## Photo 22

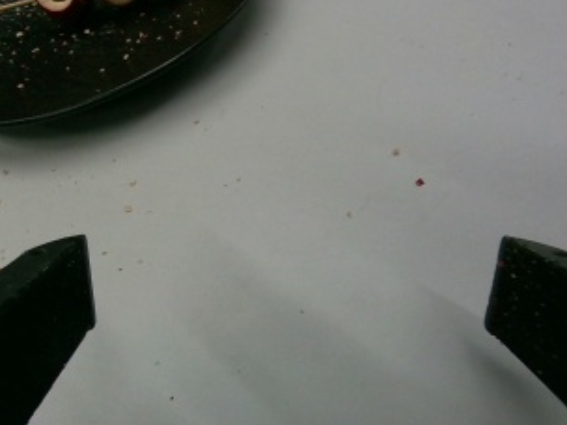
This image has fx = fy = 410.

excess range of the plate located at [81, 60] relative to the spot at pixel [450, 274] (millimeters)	83
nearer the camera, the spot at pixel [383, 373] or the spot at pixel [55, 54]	spot at pixel [383, 373]
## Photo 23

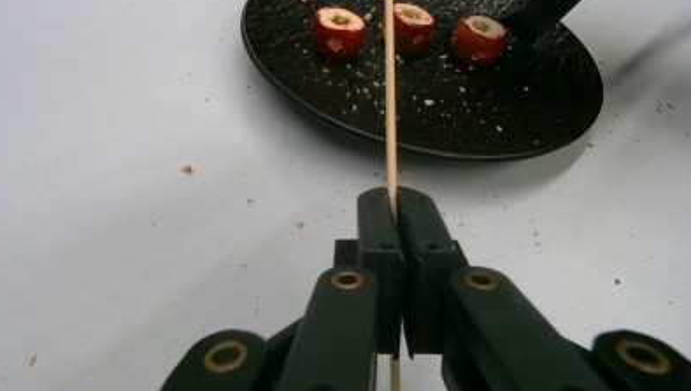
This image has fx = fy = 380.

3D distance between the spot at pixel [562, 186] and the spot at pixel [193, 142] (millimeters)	180
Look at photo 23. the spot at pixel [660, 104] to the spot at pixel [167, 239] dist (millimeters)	306
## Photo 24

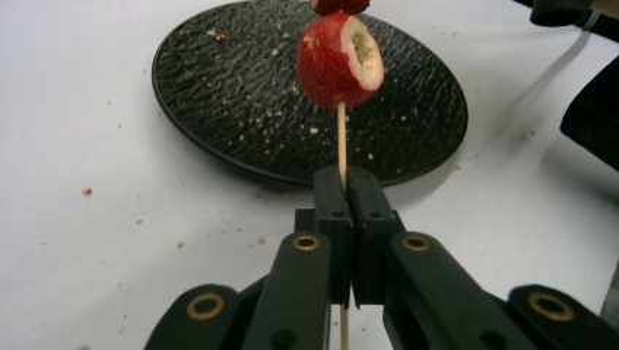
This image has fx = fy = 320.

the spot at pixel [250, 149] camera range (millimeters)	165
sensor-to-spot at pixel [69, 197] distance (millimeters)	151
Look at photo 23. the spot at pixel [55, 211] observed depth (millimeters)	146
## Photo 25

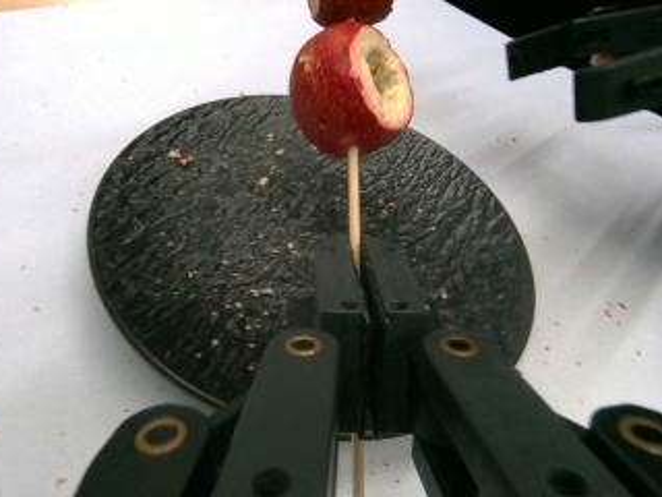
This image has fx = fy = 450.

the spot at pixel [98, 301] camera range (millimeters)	183
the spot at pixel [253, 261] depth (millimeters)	204
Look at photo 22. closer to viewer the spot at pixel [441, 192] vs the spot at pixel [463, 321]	spot at pixel [463, 321]
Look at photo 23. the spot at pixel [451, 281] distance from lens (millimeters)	66
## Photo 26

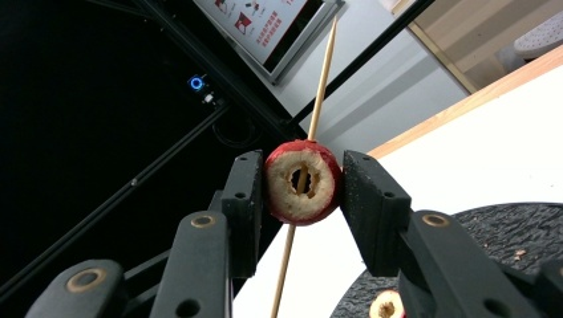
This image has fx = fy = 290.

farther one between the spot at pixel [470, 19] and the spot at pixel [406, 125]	spot at pixel [406, 125]
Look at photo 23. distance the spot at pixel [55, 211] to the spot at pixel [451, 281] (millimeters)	152
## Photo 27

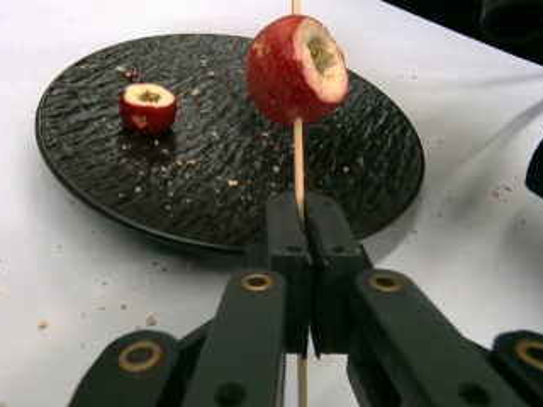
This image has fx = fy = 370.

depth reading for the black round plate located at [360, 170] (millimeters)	202
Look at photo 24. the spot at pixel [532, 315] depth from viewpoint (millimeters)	54
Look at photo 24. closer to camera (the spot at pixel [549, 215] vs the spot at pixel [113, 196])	spot at pixel [113, 196]
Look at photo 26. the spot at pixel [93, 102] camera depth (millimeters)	1217
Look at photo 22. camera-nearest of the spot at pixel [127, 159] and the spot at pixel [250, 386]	spot at pixel [250, 386]
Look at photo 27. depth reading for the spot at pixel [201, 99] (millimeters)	234
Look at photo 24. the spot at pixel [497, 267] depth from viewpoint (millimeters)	161
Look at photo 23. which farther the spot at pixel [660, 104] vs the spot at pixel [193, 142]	spot at pixel [660, 104]
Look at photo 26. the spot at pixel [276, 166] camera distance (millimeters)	106
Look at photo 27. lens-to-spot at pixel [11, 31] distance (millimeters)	275
